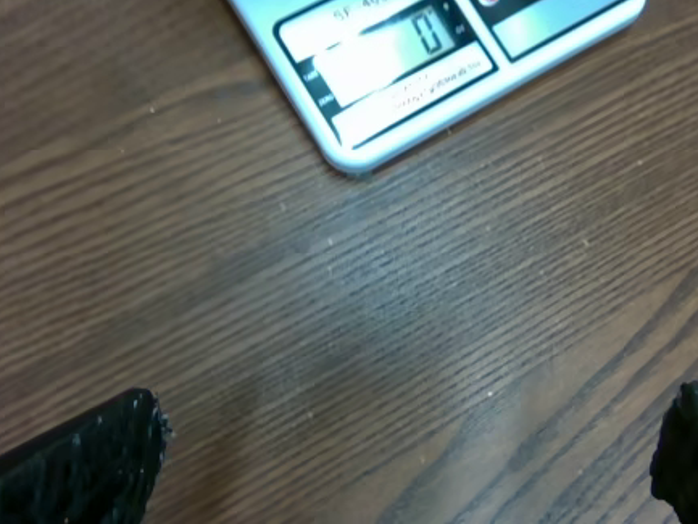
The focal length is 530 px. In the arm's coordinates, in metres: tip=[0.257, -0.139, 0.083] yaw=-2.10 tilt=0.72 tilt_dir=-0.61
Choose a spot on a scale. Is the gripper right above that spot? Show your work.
Scale: pixel (405, 29)
Spot straight below the gripper: (397, 399)
Gap right in the image: about 0.000 m
Gap up in the image: about 0.134 m
Image right, in the arm's axes = (cos(yaw), sin(yaw)) = (cos(-2.10), sin(-2.10)) = (-0.505, -0.863)
Image up, in the arm's axes = (-sin(yaw), cos(yaw)) = (0.863, -0.505)
Move = gap right * image right + gap up * image up = 0.000 * (-0.505, -0.863) + 0.134 * (0.863, -0.505) = (0.116, -0.068) m
Target = tip + move = (0.257, -0.139) + (0.116, -0.068) = (0.373, -0.207) m
Distance to move = sqrt(0.116^2 + (-0.068)^2) = 0.134 m
Lined up (within 0.02 m)? 0.134 >= 0.02, so no
